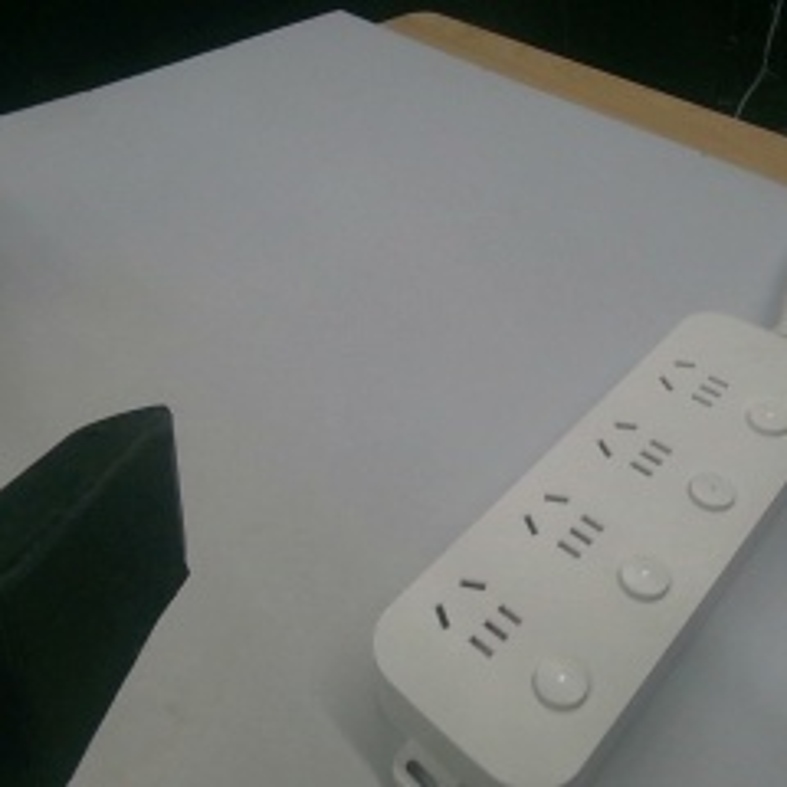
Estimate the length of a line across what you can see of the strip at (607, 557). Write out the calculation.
Actual size ≈ 6.5 cm
Endpoints: (512, 489), (691, 617)
Apparent size = √((691 − 512)² + (617 − 489)²) = 220 px
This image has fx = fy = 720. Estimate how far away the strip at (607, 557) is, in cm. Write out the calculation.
Distance from the camera = focal length × actual size ÷ apparent size = 720 × 6.5 ÷ 220 = 21.3 cm
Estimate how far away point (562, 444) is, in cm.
24.8
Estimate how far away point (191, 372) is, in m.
0.329
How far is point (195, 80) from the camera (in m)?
0.571
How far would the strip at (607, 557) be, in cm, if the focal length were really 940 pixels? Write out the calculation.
Distance from the camera = focal length × actual size ÷ apparent size = 940 × 6.5 ÷ 220 = 27.8 cm
